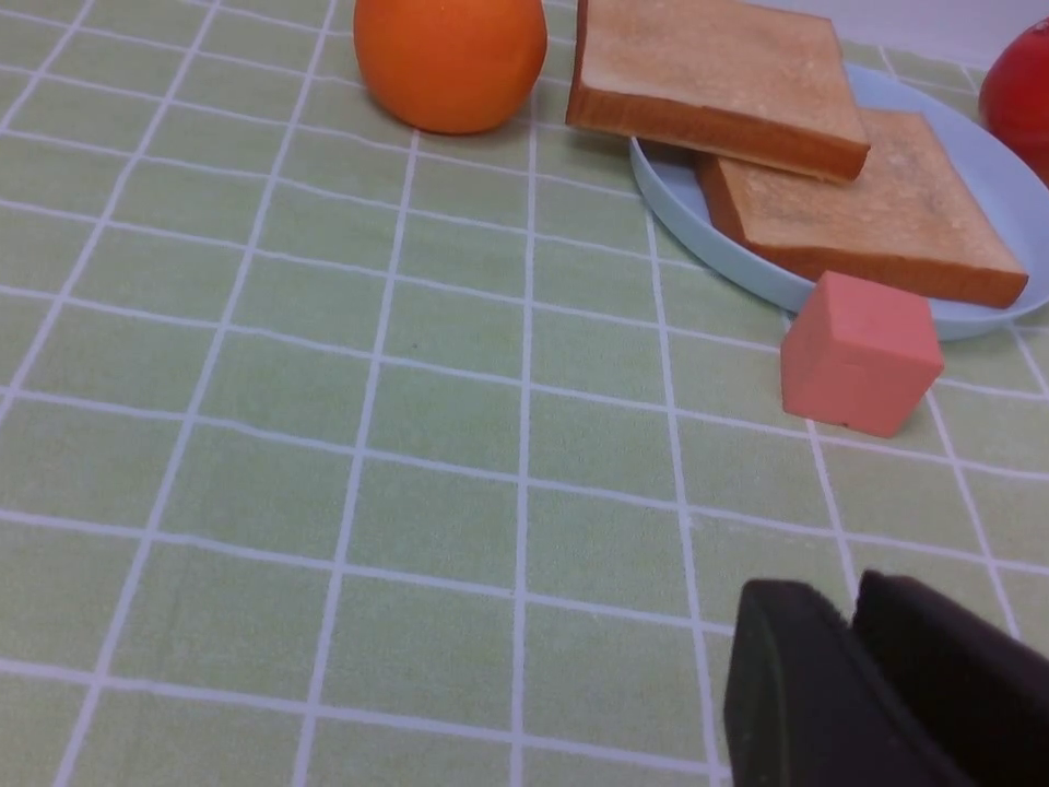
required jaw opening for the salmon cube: 4.9 centimetres
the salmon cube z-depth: 30.3 centimetres
